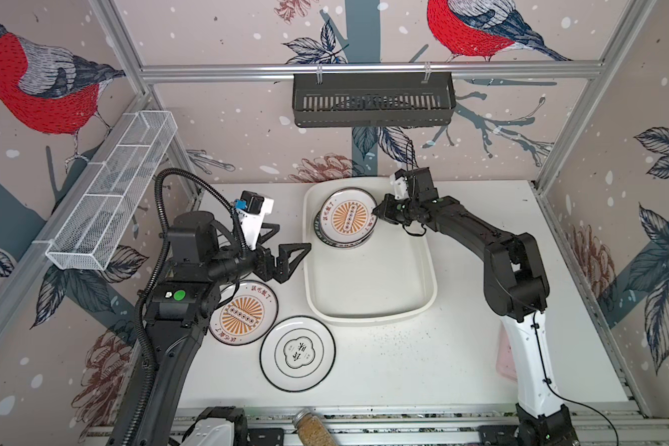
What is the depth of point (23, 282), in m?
0.59
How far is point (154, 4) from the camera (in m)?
0.83
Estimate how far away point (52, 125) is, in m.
0.70
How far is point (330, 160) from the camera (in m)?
1.21
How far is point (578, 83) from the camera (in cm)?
98.9
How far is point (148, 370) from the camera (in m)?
0.44
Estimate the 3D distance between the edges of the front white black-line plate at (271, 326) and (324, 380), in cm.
18.2
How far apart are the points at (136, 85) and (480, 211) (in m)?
1.05
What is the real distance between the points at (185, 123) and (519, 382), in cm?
106.6
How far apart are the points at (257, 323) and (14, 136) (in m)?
0.61
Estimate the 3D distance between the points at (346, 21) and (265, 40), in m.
0.21
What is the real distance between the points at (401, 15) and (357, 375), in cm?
86.3
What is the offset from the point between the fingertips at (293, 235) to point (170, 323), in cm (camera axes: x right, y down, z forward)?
-12.6, 10.4, -22.7
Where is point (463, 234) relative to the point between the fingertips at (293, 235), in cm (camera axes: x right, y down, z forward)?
33.1, -0.1, 1.0
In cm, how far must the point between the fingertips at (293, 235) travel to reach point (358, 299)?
33.6
